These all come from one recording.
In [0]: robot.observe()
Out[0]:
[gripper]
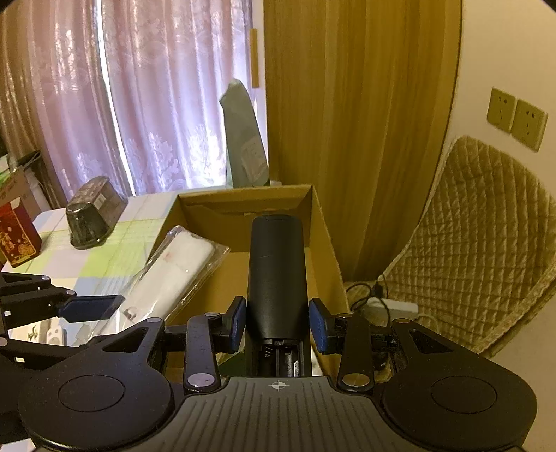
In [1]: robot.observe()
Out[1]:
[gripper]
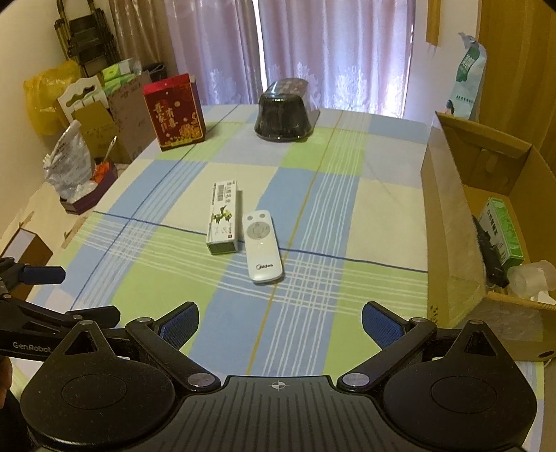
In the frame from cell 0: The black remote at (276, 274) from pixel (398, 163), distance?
65.0 cm
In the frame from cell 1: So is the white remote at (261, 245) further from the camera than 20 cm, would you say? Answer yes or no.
yes
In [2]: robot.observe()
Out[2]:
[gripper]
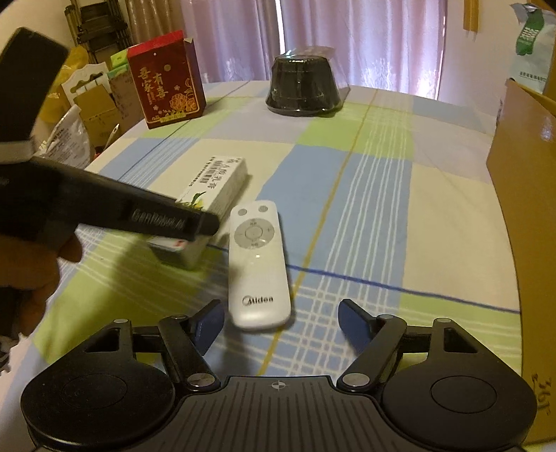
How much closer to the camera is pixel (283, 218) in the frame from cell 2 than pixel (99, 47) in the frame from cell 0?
67.9 cm
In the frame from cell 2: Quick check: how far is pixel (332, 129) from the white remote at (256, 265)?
24.2 cm
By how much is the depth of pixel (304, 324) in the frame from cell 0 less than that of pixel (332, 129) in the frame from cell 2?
21.2 cm
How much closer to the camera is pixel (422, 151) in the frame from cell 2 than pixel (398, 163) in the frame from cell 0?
37.5 cm
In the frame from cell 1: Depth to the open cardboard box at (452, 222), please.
23.5 cm
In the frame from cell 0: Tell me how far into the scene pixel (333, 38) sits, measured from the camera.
45.2 cm
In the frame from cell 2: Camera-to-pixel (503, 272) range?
16.4 cm
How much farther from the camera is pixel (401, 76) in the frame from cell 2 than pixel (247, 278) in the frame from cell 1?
73.7 cm
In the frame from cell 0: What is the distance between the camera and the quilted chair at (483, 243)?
43.9 cm
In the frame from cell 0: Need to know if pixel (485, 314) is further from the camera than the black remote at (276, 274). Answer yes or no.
yes
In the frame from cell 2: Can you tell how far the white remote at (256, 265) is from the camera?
18.4 cm
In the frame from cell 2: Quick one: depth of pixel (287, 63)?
35.2 cm
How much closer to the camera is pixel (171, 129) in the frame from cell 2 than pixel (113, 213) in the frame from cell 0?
13.7 cm
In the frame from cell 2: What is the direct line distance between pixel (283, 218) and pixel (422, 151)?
20.9 cm
